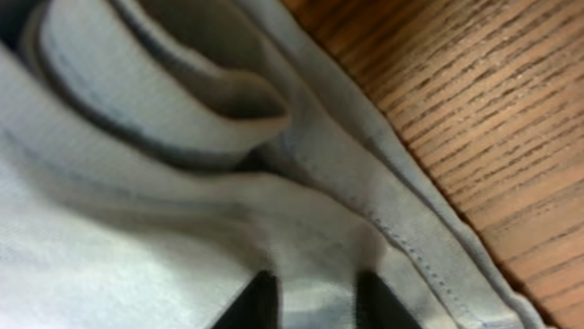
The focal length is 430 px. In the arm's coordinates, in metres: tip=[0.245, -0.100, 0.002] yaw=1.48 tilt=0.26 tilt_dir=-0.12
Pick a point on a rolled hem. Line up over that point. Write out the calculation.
Rolled hem: pixel (163, 49)
Where the gripper would land: (315, 283)
Gap right in the picture ≈ -0.022 m
Gap up in the picture ≈ 0.057 m
Picture right, in the arm's axes = (cos(yaw), sin(yaw)) = (cos(1.48), sin(1.48)) = (0.091, 0.996)
Picture up, in the arm's axes = (-sin(yaw), cos(yaw)) = (-0.996, 0.091)
Move = gap right * picture right + gap up * picture up = -0.022 * (0.091, 0.996) + 0.057 * (-0.996, 0.091) = (-0.059, -0.017) m
Target = tip + move = (0.245, -0.100) + (-0.059, -0.017) = (0.186, -0.117) m
Length of the move = sqrt((-0.059)^2 + (-0.017)^2) = 0.061 m
Lined up before moving (within 0.02 m)? 0.061 >= 0.02, so no
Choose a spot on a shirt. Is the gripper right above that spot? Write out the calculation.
Shirt: pixel (56, 231)
Where the gripper would land: (315, 283)
Gap right in the picture ≈ -0.051 m
Gap up in the picture ≈ 0.018 m
Picture right, in the arm's axes = (cos(yaw), sin(yaw)) = (cos(1.48), sin(1.48)) = (0.091, 0.996)
Picture up, in the arm's axes = (-sin(yaw), cos(yaw)) = (-0.996, 0.091)
Move = gap right * picture right + gap up * picture up = -0.051 * (0.091, 0.996) + 0.018 * (-0.996, 0.091) = (-0.023, -0.049) m
Target = tip + move = (0.245, -0.100) + (-0.023, -0.049) = (0.222, -0.149) m
Length of the move = sqrt((-0.023)^2 + (-0.049)^2) = 0.054 m
Lined up (within 0.02 m)? 0.054 >= 0.02, so no
